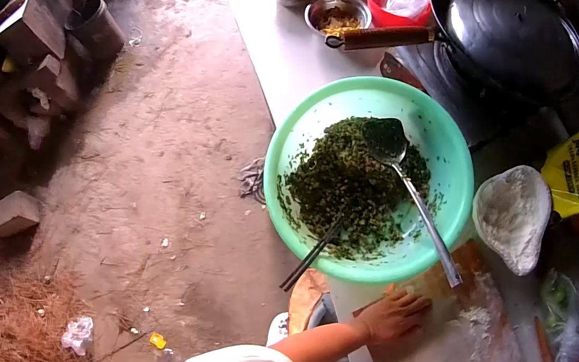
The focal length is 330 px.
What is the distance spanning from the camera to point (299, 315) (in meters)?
0.80

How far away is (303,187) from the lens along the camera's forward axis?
2.054 ft

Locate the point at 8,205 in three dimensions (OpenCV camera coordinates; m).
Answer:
(-1.656, 0.226, 1.431)

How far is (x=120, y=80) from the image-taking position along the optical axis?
1.74 m

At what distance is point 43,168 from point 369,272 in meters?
2.01

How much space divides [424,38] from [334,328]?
469 millimetres

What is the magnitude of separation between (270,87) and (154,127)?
3.656 feet

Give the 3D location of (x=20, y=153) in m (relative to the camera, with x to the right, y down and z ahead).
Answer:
(-1.712, -0.114, 1.586)

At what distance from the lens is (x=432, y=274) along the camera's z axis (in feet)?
1.87

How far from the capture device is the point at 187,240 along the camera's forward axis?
1422mm

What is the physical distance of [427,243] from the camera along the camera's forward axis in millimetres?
549

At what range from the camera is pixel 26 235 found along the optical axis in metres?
1.51

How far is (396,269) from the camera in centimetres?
50.7

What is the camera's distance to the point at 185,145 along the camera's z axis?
5.310ft

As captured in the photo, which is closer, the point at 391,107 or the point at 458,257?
the point at 458,257

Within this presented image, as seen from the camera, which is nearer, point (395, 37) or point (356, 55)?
point (395, 37)

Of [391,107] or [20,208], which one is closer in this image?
[391,107]

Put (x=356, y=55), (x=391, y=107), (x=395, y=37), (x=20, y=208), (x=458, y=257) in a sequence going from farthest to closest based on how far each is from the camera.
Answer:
1. (x=20, y=208)
2. (x=356, y=55)
3. (x=391, y=107)
4. (x=458, y=257)
5. (x=395, y=37)

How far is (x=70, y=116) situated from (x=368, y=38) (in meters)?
1.88

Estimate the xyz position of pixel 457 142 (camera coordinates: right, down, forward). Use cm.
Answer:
(31.5, -5.9, 55.1)

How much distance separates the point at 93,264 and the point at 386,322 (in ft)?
4.89

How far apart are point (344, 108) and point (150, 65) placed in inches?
60.50

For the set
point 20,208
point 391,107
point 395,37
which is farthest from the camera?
point 20,208
